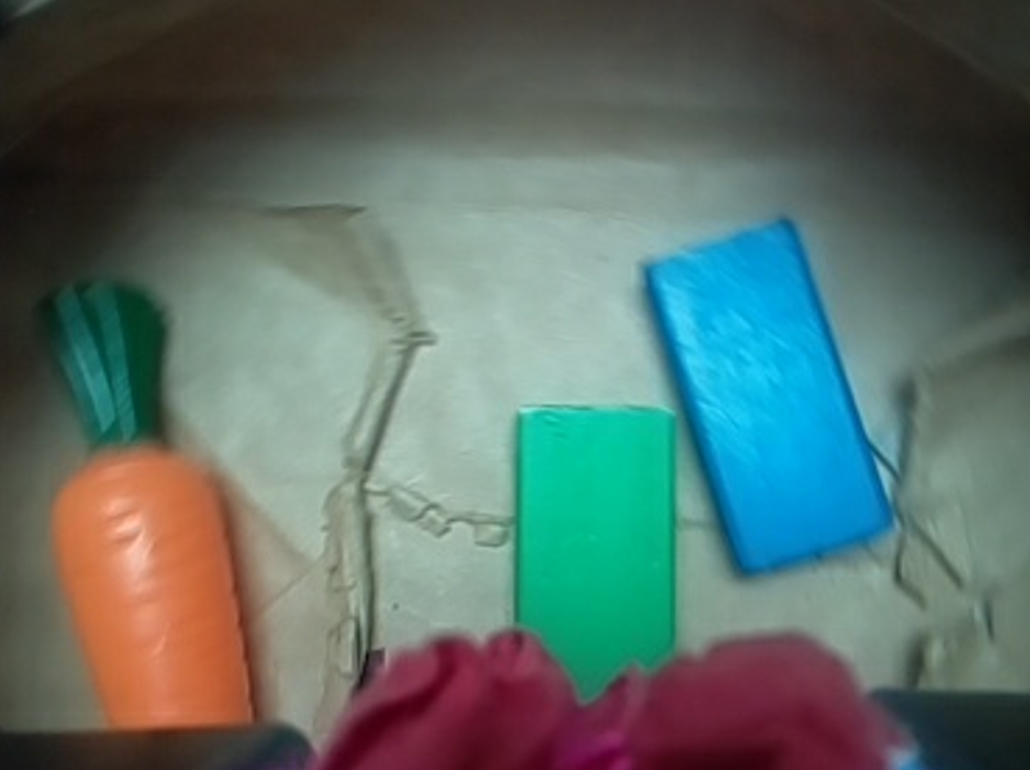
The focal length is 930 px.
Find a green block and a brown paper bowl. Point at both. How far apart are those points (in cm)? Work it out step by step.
Green block: pixel (595, 528), depth ≈ 16.8 cm
Brown paper bowl: pixel (531, 110), depth ≈ 18.5 cm
Offset in the image plane ≈ 8.4 cm
Depth offset = 18.5 - 16.8 = 1.7 cm
Straight-line distance = √(offset in the image plane² + depth offset²) = √(8.4² + 1.7²) = 8.6 cm
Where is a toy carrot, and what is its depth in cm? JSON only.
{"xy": [154, 584], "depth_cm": 16.1}
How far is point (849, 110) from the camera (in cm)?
18.1
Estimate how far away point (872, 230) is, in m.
0.18
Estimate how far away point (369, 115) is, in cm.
18.6
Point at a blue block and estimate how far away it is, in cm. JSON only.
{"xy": [769, 386], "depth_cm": 16.9}
